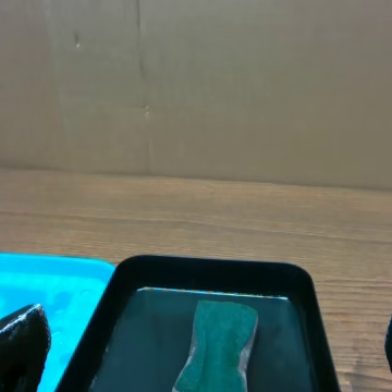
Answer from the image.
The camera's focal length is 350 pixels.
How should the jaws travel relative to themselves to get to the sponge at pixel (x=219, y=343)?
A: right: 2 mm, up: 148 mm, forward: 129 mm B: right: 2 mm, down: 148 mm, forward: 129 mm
B: right: 2 mm, down: 148 mm, forward: 129 mm
